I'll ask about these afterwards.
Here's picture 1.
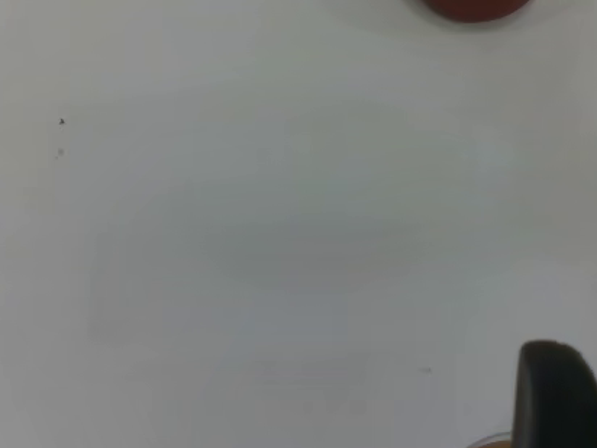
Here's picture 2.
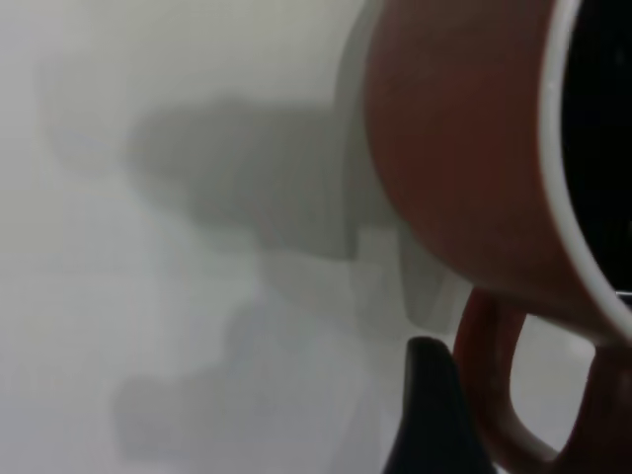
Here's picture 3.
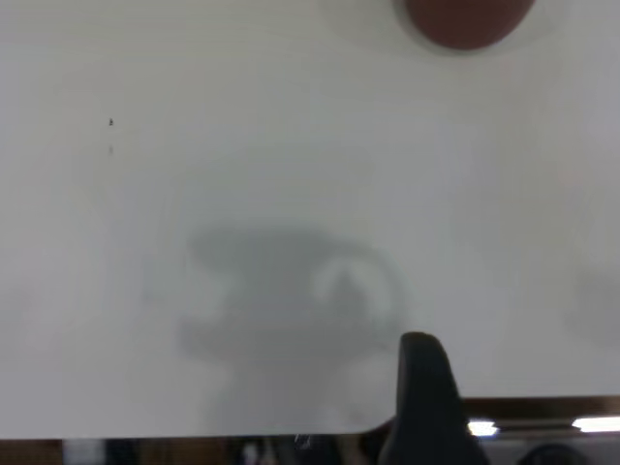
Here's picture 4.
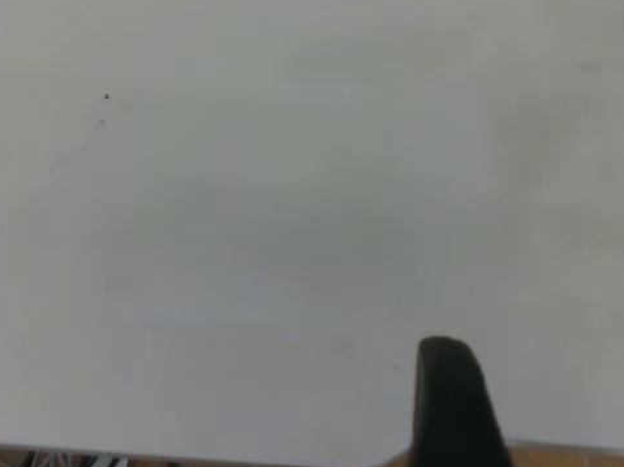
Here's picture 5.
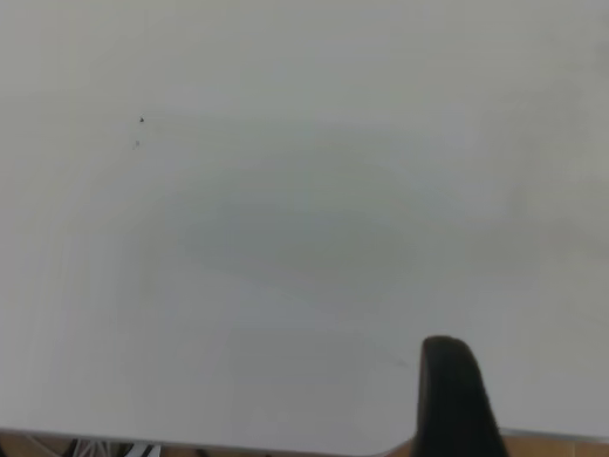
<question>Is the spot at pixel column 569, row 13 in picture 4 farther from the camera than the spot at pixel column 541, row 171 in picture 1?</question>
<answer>yes</answer>
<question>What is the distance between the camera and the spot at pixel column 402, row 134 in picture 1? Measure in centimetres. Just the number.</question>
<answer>54.7</answer>
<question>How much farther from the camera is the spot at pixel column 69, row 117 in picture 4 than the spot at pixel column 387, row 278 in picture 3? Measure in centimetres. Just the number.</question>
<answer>10.0</answer>
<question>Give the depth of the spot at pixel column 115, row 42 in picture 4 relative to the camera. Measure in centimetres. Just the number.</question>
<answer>58.4</answer>
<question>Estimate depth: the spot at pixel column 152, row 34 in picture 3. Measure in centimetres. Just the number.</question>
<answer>47.3</answer>
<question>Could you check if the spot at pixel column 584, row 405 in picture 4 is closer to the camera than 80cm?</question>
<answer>yes</answer>
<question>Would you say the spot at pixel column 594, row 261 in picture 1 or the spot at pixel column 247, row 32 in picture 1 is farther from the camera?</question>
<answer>spot at pixel column 247, row 32 in picture 1</answer>
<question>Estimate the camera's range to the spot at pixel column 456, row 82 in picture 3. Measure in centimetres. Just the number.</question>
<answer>46.4</answer>
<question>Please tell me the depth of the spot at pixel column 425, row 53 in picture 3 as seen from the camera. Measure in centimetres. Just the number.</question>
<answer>46.7</answer>
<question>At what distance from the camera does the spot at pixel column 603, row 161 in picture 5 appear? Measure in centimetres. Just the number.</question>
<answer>55.9</answer>
